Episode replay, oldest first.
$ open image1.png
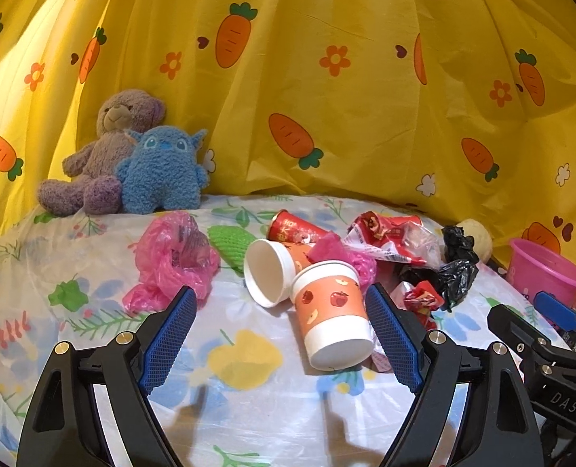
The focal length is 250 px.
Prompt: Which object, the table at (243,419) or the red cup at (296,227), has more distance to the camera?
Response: the red cup

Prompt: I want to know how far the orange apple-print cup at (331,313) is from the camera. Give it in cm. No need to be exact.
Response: about 18 centimeters

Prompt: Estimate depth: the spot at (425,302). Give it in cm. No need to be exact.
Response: about 16 centimeters

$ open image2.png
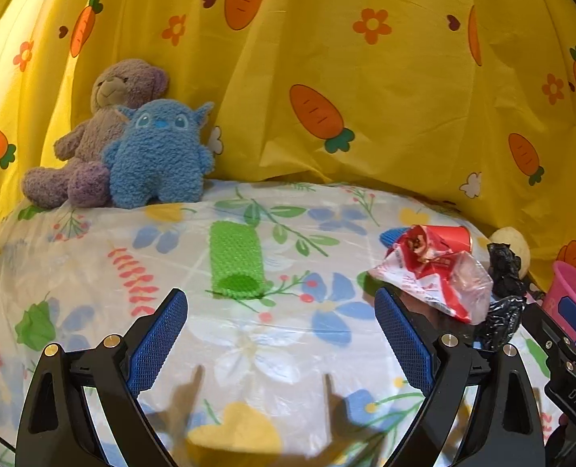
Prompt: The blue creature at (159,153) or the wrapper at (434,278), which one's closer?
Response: the wrapper

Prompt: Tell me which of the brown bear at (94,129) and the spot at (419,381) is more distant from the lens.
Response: the brown bear at (94,129)

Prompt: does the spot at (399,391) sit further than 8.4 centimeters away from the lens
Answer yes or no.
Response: yes

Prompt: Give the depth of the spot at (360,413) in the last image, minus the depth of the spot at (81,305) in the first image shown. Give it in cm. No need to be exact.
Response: -4 centimeters

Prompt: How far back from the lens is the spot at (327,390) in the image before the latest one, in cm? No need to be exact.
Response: about 17 centimeters

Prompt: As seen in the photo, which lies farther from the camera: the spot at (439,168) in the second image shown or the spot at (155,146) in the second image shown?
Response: the spot at (439,168) in the second image shown

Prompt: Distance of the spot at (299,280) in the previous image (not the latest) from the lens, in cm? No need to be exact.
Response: about 23 centimeters

